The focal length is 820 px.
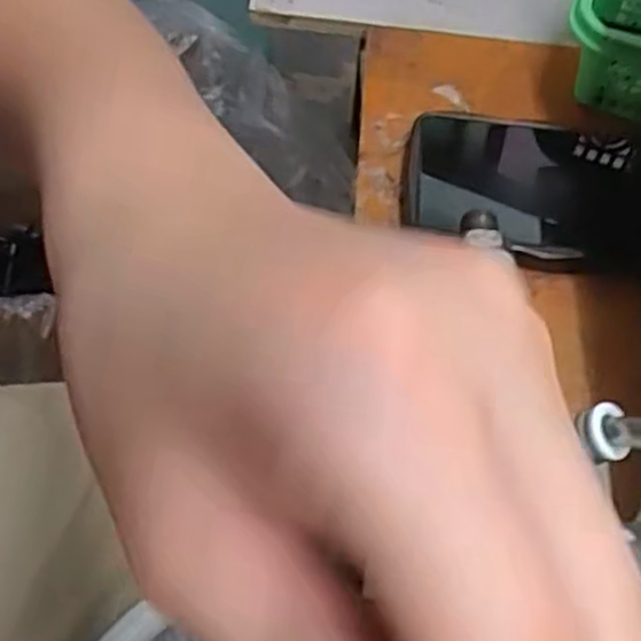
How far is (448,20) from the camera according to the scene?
0.45 metres

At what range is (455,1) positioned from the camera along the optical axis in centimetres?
45.5

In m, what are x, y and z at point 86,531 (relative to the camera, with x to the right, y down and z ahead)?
(-0.114, 0.103, 0.437)

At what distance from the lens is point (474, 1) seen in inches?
17.91

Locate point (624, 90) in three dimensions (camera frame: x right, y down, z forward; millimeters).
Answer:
(150, -113, 384)

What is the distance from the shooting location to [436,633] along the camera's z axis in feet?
0.29

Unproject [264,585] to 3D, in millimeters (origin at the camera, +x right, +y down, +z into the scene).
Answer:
(-7, 33, 109)

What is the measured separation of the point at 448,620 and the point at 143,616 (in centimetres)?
39.3

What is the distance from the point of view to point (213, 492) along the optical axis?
10.8 centimetres

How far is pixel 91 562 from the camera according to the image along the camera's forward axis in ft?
1.43

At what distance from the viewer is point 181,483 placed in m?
0.11

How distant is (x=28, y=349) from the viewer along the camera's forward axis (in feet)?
2.09

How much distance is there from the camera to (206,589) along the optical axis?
0.364ft
